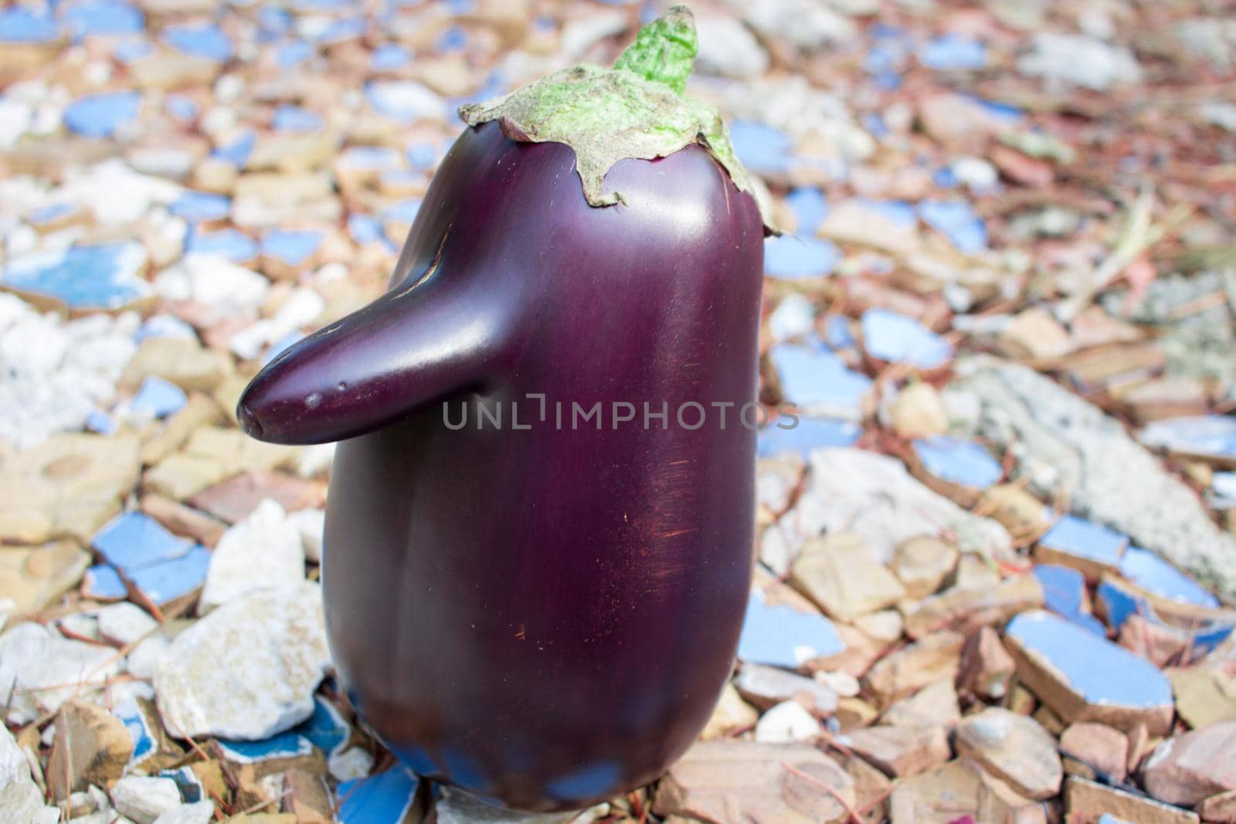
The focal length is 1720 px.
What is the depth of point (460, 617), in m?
0.390
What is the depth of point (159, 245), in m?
0.646
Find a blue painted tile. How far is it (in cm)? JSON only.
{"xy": [1091, 662], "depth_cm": 49.1}
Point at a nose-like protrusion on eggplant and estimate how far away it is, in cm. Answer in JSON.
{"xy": [375, 364], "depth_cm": 35.8}
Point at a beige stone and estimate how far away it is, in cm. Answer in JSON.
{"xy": [844, 577], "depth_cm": 52.4}
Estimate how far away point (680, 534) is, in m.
0.393
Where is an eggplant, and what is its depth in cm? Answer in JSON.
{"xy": [547, 440], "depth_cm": 37.8}
